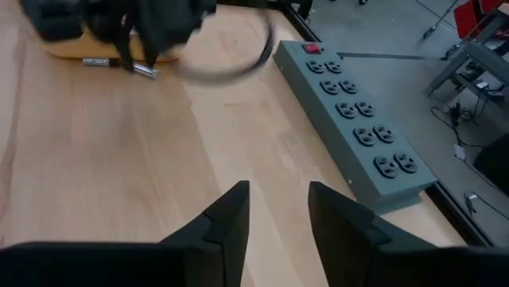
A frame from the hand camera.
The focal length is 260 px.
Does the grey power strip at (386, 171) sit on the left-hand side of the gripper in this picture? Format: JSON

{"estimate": false}

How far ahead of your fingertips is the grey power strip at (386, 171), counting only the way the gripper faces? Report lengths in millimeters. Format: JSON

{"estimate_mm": 197}

